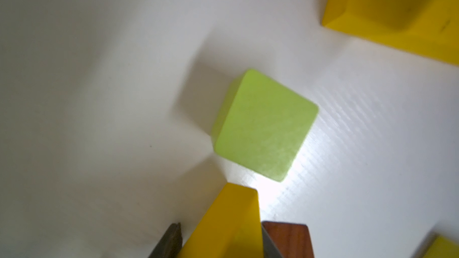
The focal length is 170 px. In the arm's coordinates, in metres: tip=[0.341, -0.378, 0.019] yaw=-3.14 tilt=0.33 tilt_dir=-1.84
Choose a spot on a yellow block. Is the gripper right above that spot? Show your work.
Yellow block: at (407, 18)
Where the gripper would land: (216, 229)
Gap right in the picture ≈ 0.072 m
Gap up in the picture ≈ 0.096 m
Picture right, in the arm's axes = (cos(yaw), sin(yaw)) = (cos(-3.14), sin(-3.14)) = (-1.000, -0.002)
Picture up, in the arm's axes = (-sin(yaw), cos(yaw)) = (0.002, -1.000)
Move = gap right * picture right + gap up * picture up = 0.072 * (-1.000, -0.002) + 0.096 * (0.002, -1.000) = (-0.072, -0.096) m
New position = tip + move = (0.341, -0.378) + (-0.072, -0.096) = (0.269, -0.474) m
Length of the move = sqrt((-0.072)^2 + (-0.096)^2) = 0.120 m
Lined up (within 0.02 m)? 0.120 >= 0.02, so no
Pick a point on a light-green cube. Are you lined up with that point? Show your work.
Light-green cube: at (266, 116)
Where the gripper would land: (216, 229)
Gap right in the picture ≈ 0.014 m
Gap up in the picture ≈ 0.062 m
Picture right, in the arm's axes = (cos(yaw), sin(yaw)) = (cos(-3.14), sin(-3.14)) = (-1.000, -0.002)
Picture up, in the arm's axes = (-sin(yaw), cos(yaw)) = (0.002, -1.000)
Move = gap right * picture right + gap up * picture up = 0.014 * (-1.000, -0.002) + 0.062 * (0.002, -1.000) = (-0.014, -0.062) m
New position = tip + move = (0.341, -0.378) + (-0.014, -0.062) = (0.327, -0.440) m
Length of the move = sqrt((-0.014)^2 + (-0.062)^2) = 0.064 m
Lined up (within 0.02 m)? 0.064 >= 0.02, so no
